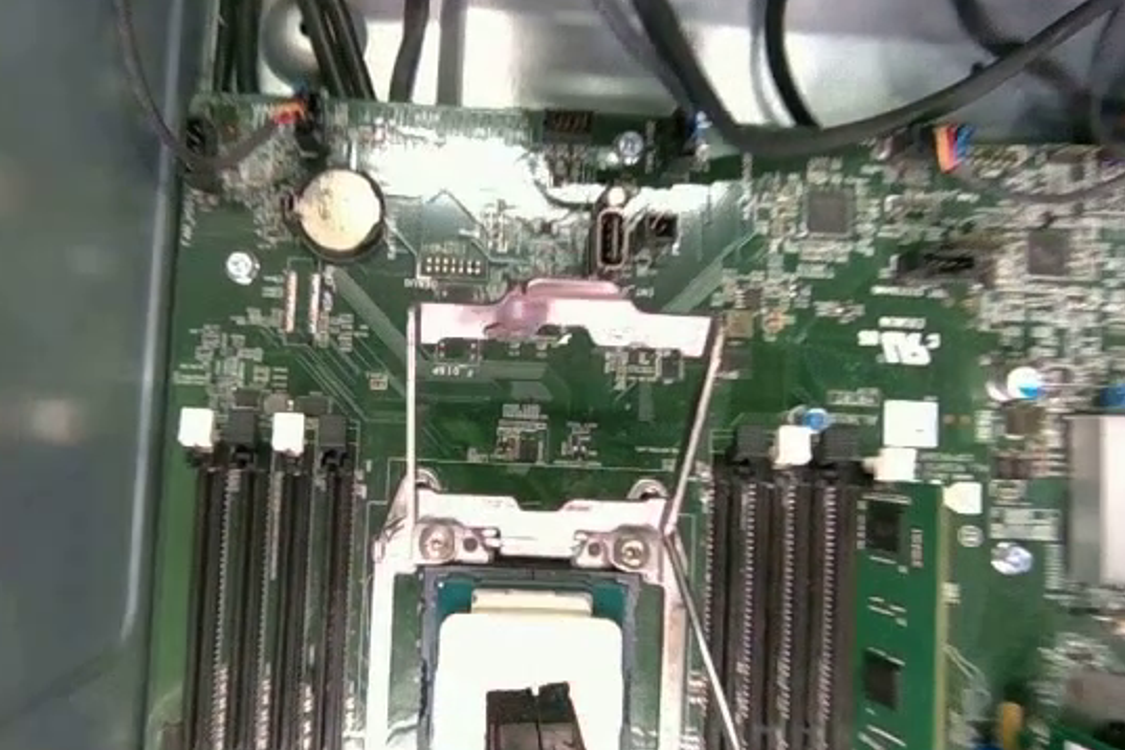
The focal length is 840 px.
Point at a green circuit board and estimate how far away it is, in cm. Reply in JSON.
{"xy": [876, 296], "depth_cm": 21.0}
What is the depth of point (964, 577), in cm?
20.6
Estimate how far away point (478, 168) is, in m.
0.209
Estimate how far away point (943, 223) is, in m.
0.212
